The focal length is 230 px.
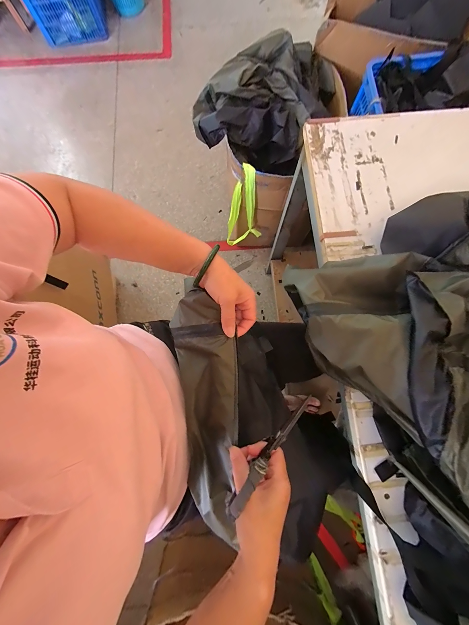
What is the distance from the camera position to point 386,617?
0.318 meters

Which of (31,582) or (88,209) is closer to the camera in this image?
(31,582)

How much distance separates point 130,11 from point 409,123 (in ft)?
7.300

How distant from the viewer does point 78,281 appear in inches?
27.96

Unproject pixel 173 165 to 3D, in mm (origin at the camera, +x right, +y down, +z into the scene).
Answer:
(-348, -841, 1299)

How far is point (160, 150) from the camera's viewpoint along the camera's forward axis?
132.1 centimetres

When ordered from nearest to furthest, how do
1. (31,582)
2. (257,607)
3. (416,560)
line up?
(31,582) → (257,607) → (416,560)

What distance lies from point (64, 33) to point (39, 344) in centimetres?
229.5

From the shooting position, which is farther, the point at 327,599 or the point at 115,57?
the point at 115,57

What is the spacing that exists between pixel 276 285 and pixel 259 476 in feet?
2.630

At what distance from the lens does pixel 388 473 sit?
0.346m

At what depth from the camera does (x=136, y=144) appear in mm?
1328

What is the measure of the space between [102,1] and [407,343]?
2332 mm

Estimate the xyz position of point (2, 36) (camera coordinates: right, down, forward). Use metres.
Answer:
(-1.525, -1.818, 1.498)

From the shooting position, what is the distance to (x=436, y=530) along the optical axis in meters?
0.300

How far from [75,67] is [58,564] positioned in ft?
7.371

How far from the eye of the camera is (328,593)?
59.8 cm

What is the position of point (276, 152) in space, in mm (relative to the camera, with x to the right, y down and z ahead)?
(149, -571, 812)

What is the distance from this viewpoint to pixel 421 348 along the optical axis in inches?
11.47

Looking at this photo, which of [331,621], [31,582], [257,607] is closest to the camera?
[31,582]

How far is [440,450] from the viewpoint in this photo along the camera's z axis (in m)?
0.278

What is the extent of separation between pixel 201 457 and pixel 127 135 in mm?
1714

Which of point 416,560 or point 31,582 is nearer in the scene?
point 31,582
